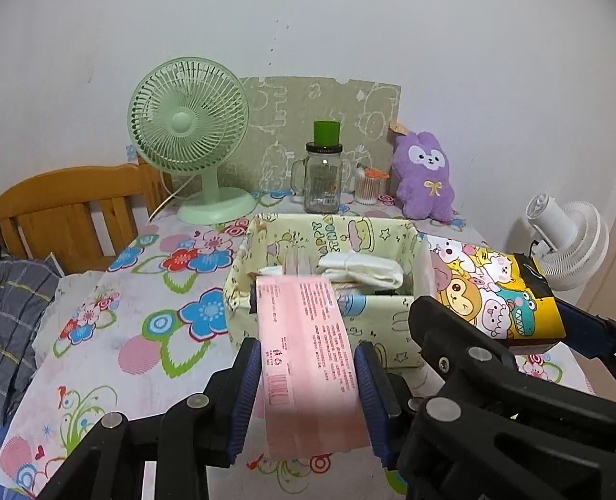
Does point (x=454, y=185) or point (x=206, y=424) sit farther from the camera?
Point (x=454, y=185)
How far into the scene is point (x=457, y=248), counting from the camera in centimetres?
12.3 cm
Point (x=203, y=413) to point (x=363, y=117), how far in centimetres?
67.8 cm
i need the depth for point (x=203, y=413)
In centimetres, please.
6.7 cm
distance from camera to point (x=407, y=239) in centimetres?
33.5 cm
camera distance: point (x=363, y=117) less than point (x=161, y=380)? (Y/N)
N
